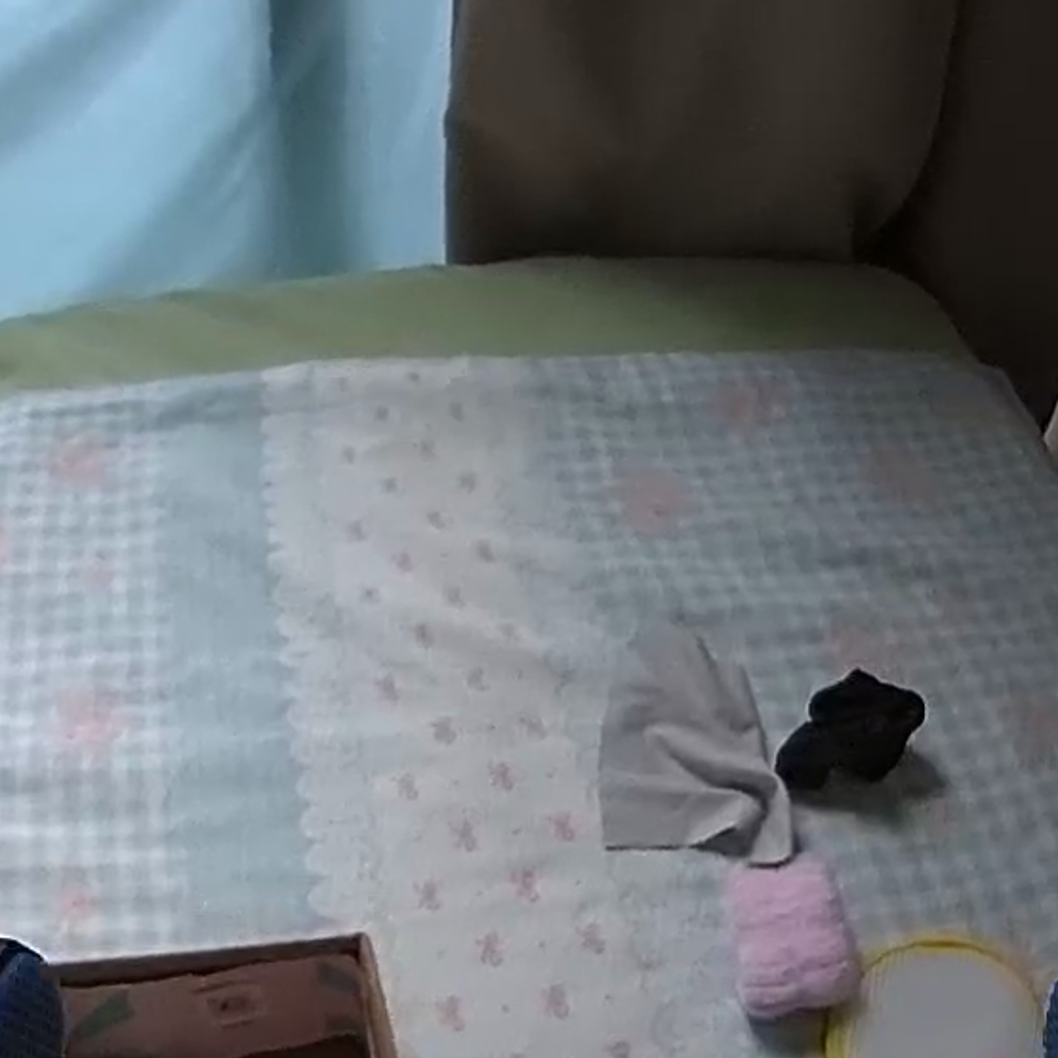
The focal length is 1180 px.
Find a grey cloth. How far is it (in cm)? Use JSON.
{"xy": [691, 773], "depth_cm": 60.1}
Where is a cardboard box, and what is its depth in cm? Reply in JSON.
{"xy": [277, 1032], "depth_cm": 47.2}
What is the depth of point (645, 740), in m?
0.612
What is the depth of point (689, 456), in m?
0.747
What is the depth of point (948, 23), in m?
0.768
